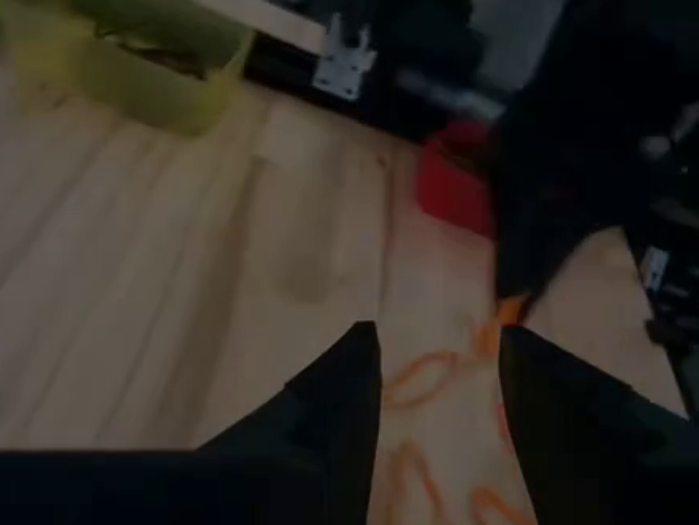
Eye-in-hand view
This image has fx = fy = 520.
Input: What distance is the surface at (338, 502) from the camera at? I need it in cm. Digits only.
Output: 6.6
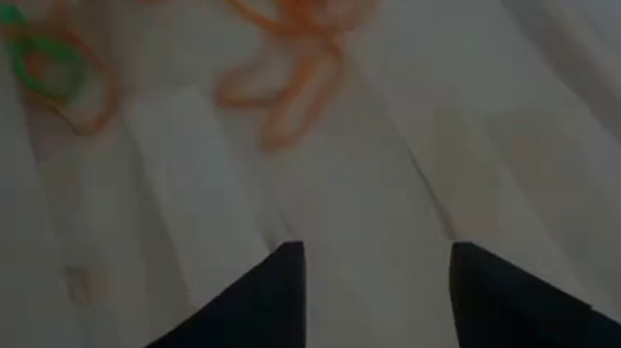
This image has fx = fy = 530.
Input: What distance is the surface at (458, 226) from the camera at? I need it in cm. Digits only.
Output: 27.2
